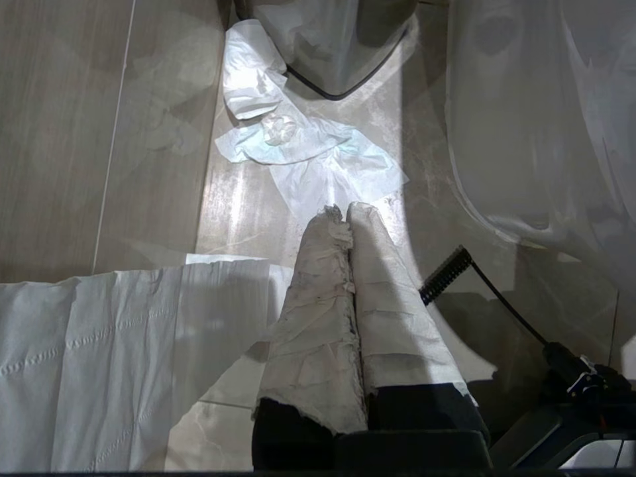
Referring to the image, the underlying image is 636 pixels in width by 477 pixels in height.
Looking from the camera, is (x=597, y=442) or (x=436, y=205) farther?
(x=436, y=205)

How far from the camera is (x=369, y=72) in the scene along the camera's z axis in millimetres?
619

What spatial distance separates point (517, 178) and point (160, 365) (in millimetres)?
457

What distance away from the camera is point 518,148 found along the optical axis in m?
0.49

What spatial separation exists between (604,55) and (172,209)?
0.43 meters

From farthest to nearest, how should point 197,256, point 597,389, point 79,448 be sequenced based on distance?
point 197,256, point 597,389, point 79,448

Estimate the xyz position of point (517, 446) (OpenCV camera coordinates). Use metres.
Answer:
(0.191, 0.200, 0.418)

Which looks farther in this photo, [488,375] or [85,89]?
[488,375]

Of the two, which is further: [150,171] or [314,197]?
[314,197]

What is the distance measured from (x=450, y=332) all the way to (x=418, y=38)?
0.43 m

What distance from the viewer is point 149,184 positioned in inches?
16.99

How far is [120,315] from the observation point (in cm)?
18.1

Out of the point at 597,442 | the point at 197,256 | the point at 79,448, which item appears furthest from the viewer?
the point at 197,256

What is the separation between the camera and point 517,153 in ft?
1.64

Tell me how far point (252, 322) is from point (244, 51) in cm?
37.3

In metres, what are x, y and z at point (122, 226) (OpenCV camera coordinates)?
(-0.180, -0.011, 0.390)

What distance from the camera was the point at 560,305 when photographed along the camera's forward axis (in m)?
0.64

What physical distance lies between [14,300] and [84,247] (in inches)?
9.61

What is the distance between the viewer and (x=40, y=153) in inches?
10.42

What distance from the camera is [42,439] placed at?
13.2cm

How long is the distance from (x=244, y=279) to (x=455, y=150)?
14.32 inches

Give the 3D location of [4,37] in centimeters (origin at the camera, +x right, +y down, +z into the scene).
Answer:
(-16.7, -10.7, 22.4)

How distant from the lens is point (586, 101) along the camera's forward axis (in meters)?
0.27
